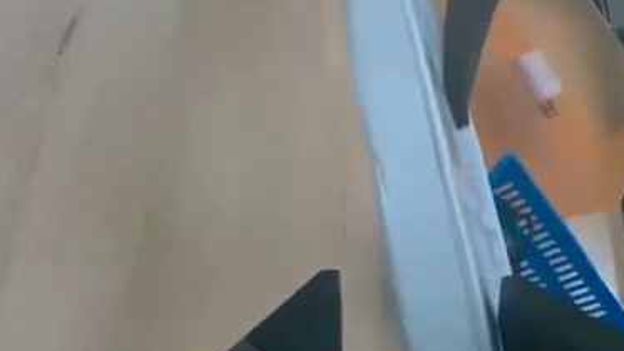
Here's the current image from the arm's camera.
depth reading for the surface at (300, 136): 34 cm.
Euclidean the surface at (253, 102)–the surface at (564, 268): 23 cm.
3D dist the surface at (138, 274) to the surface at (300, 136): 13 cm.
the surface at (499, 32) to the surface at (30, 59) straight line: 39 cm.
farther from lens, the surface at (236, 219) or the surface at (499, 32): The surface at (499, 32).
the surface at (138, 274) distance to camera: 26 cm.
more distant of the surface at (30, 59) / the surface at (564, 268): The surface at (564, 268).
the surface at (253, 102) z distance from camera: 33 cm.
